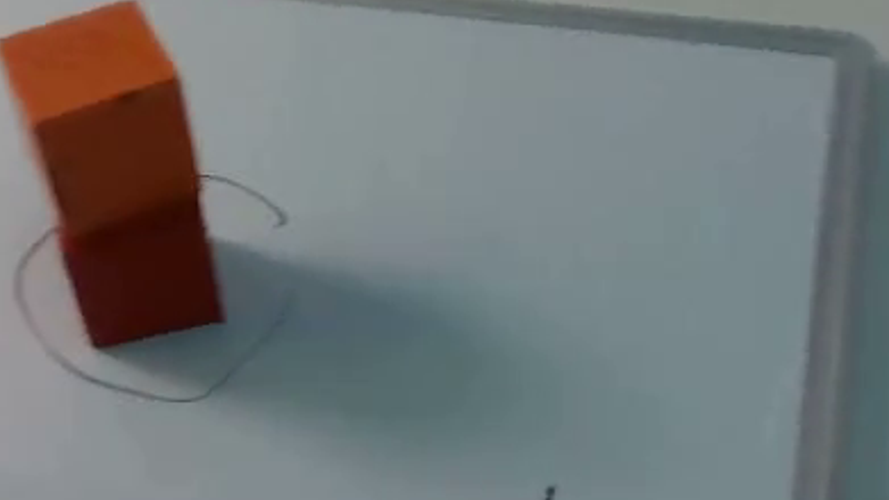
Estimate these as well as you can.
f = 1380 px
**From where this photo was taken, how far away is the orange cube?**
It's about 43.4 centimetres away.

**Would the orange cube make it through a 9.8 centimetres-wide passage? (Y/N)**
Y

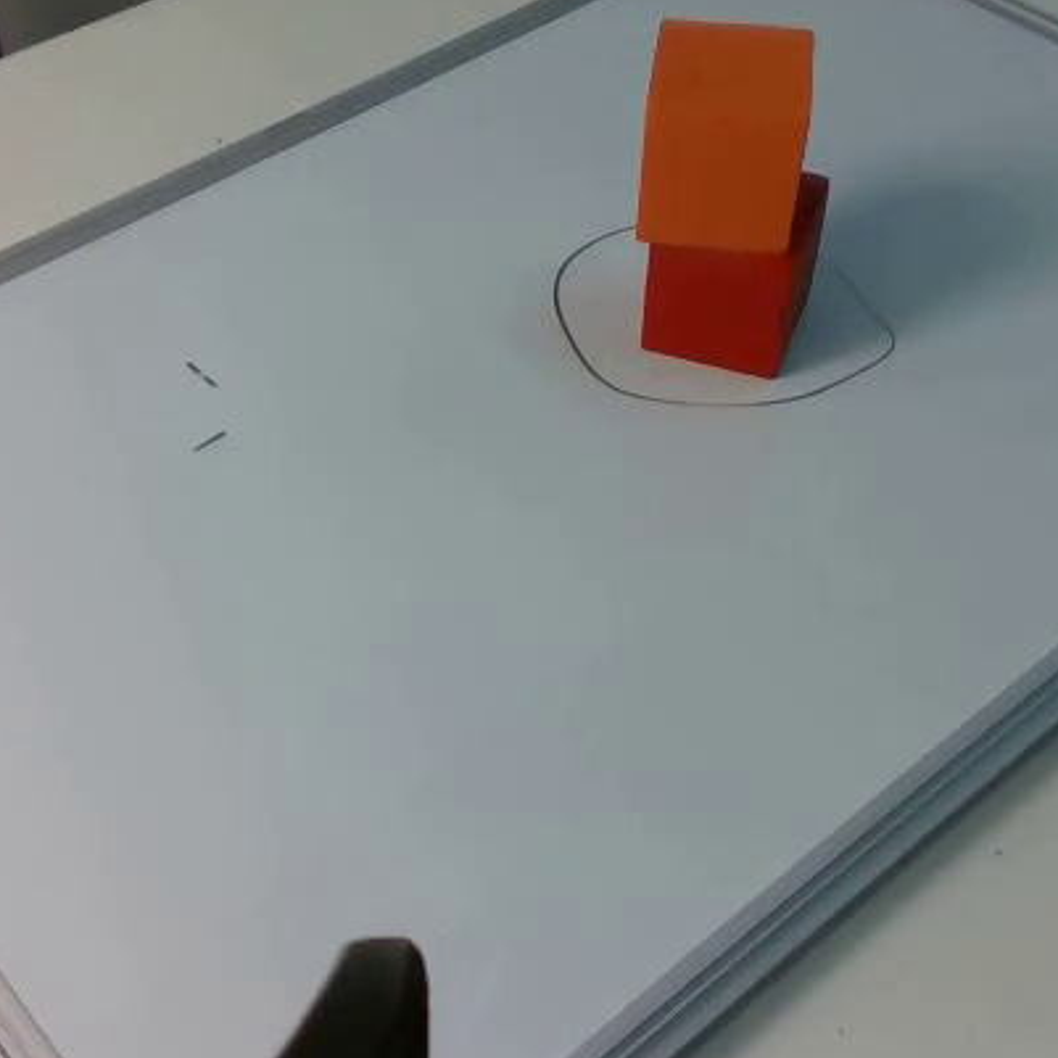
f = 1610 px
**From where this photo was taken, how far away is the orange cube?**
It's about 49.3 centimetres away.

